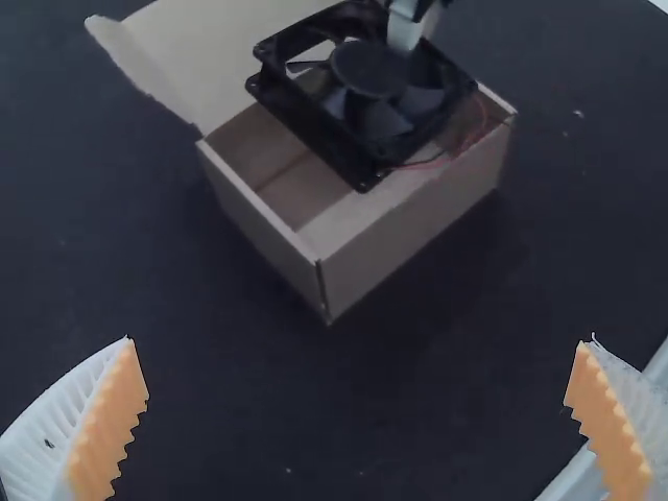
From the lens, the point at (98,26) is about 0.29 metres away.
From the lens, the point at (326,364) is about 0.38 metres away.
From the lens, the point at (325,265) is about 0.31 metres away.
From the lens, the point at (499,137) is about 0.37 metres away.
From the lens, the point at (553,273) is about 0.40 metres away.
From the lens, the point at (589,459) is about 0.34 metres away.
